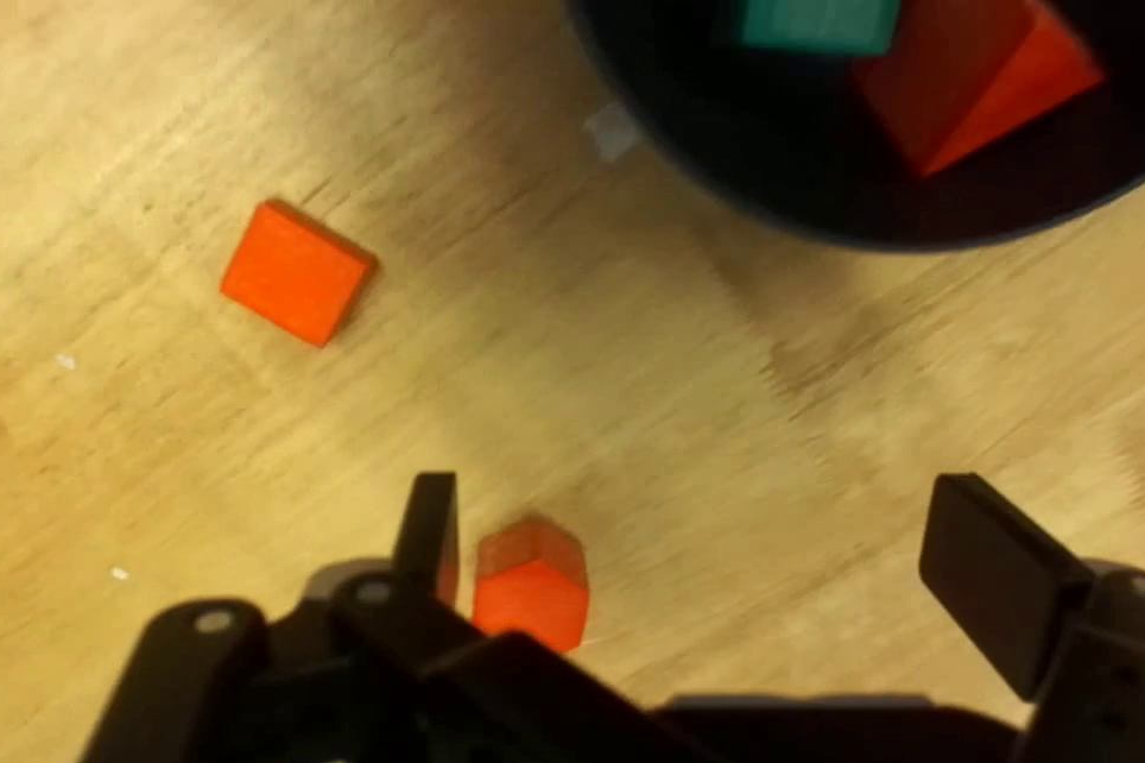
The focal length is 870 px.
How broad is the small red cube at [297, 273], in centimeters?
3.5
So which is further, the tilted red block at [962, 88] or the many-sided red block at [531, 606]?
many-sided red block
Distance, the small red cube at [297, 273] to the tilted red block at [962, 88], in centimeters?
17.4
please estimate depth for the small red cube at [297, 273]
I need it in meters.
0.240
